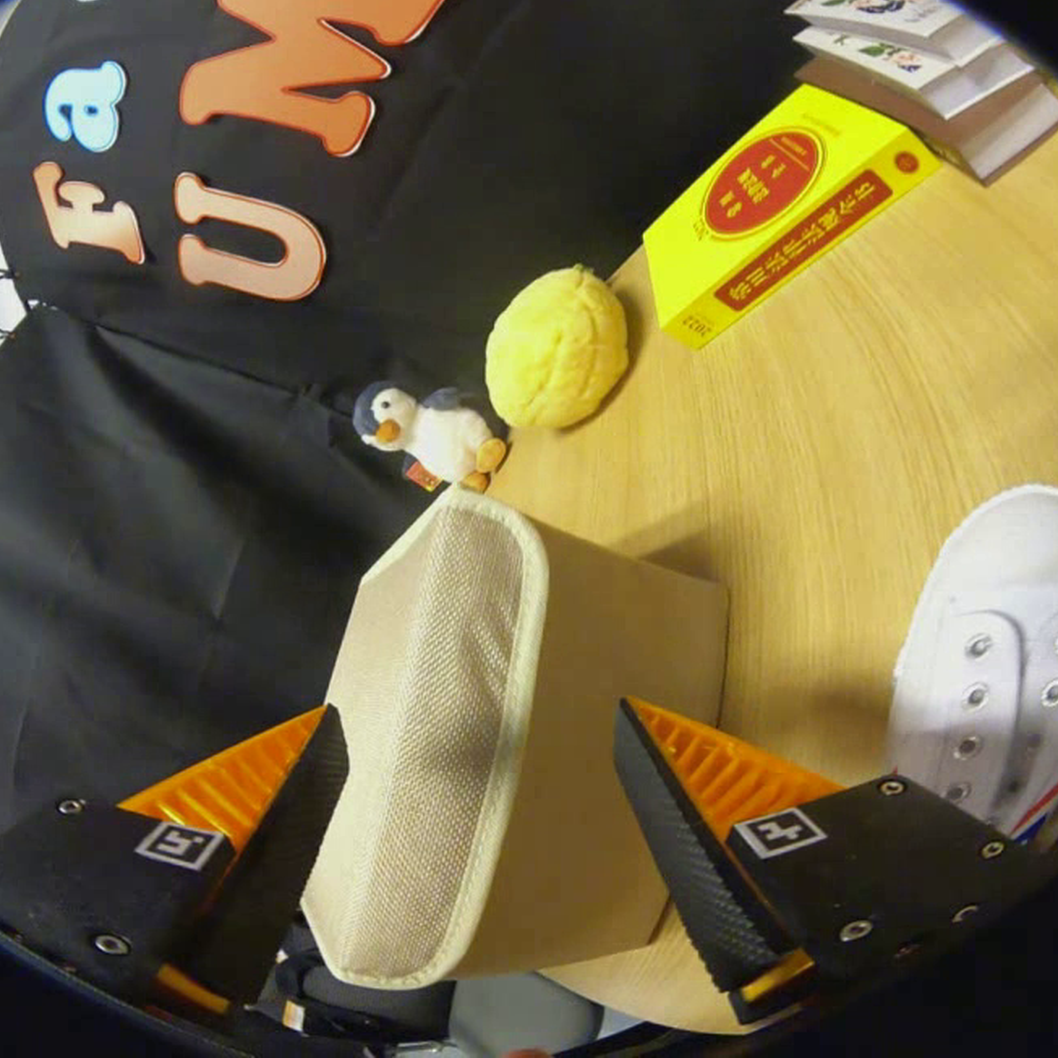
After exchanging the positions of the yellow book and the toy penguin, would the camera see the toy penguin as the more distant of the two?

No

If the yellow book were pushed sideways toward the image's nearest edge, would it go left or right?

Right

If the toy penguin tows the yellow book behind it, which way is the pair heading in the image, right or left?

Left

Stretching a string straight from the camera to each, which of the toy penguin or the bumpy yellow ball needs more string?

The toy penguin

